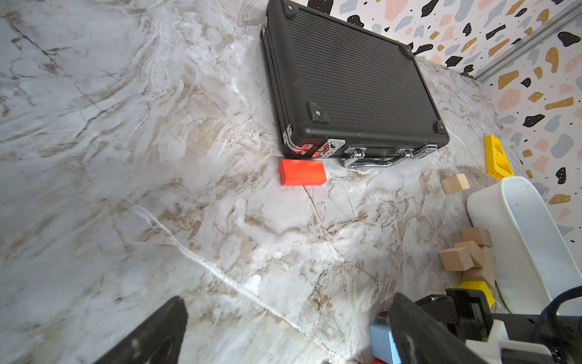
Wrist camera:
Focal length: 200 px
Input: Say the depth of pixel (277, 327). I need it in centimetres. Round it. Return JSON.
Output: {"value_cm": 21}
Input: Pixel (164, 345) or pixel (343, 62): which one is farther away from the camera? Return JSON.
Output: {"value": "pixel (343, 62)"}
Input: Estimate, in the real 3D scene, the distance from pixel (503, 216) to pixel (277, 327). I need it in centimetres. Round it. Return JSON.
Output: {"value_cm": 42}
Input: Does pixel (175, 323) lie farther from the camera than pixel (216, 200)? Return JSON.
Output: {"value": false}
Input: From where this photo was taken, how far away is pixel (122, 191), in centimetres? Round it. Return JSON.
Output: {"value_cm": 19}
